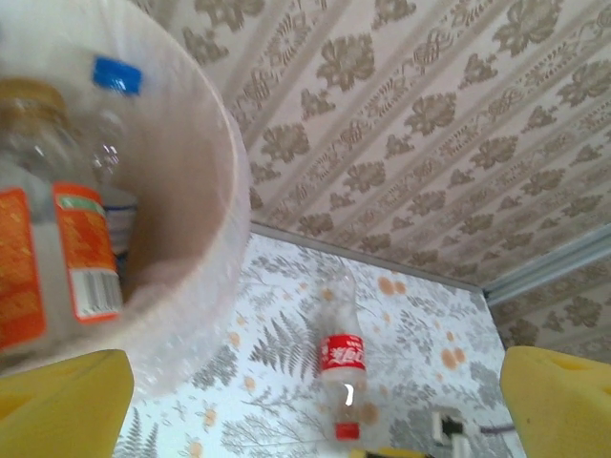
Q1. At what distance from the camera does the spot at [73, 154] appear (centimeters)? Format: JSON
A1. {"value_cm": 21.3}

Q2. Measure the spot at [574, 174] to the spot at [39, 115], straight line. Give it in centimeters. Format: JSON
A2. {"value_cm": 71.6}

Q3. Estimate the camera's range to the spot at [39, 115]. Give it in centimeters. Format: JSON
A3. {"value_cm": 20.9}

Q4. Distance of the spot at [302, 145] relative to the spot at [63, 371] (centimeters)? Format: JSON
A4. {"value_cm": 45.3}

Q5. How far back is the spot at [302, 145] relative to the spot at [63, 371], as seen by the camera (centimeters)? Format: JSON
A5. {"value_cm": 42.8}

